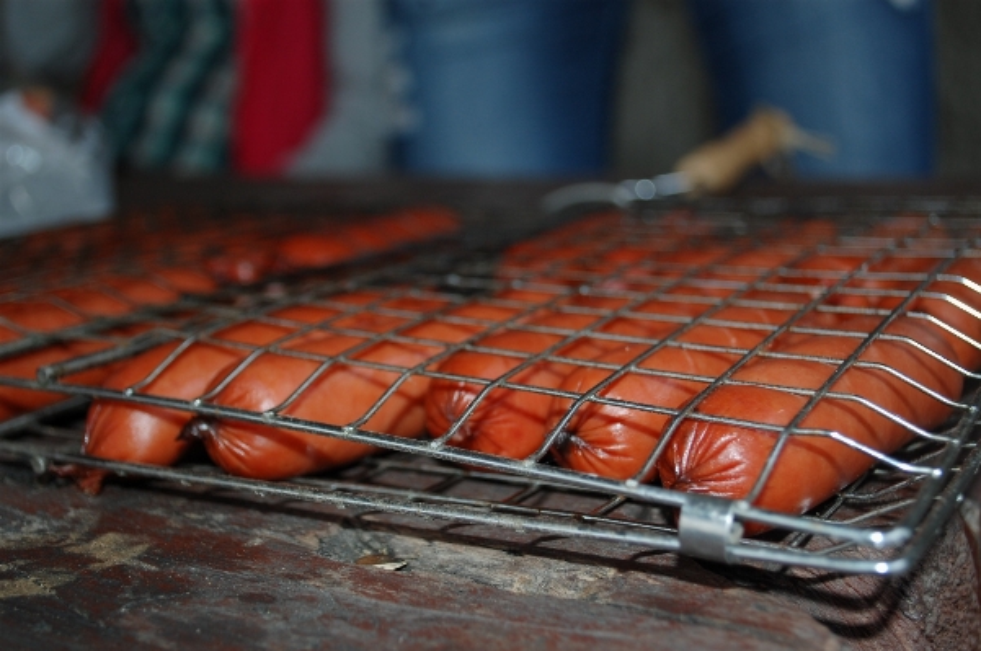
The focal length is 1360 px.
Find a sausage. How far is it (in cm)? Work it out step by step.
Location: (328, 397)
Opposite edges: (211, 452), (498, 315)
Apparent span = √((498 - 211)² + (452 - 315)²) = 318 px
True span ≈ 9.7 cm
Depth = focal length × true span / apparent span = 1360 × 9.7 / 318 = 41.5 cm
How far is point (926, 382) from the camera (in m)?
0.395
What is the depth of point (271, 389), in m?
0.413
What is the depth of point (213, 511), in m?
0.402
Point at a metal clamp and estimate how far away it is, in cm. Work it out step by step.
Location: (709, 527)
Opposite edges: (696, 495), (720, 562)
Apparent span = √((720 - 696)² + (562 - 495)²) = 71 px
True span ≈ 1.6 cm
Depth = focal length × true span / apparent span = 1360 × 1.6 / 71 = 30.6 cm
